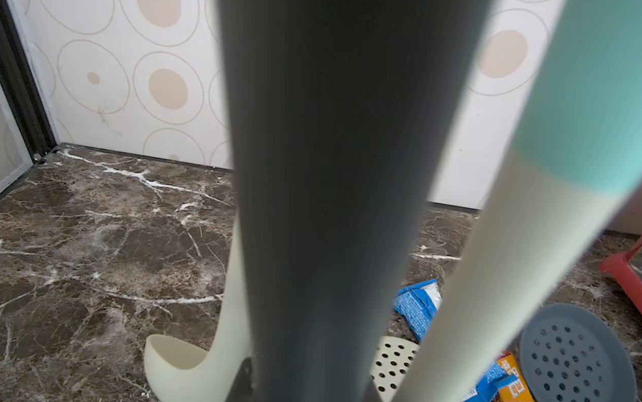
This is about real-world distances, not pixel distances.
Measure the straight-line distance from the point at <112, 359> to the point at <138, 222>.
16.4 cm

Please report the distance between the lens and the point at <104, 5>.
41.6 cm

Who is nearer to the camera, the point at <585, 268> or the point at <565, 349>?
the point at <565, 349>

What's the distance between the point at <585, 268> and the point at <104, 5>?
71.8 cm

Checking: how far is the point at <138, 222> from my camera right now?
42.0 cm

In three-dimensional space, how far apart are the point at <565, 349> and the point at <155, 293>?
41.4 cm

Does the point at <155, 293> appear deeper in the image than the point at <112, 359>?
yes

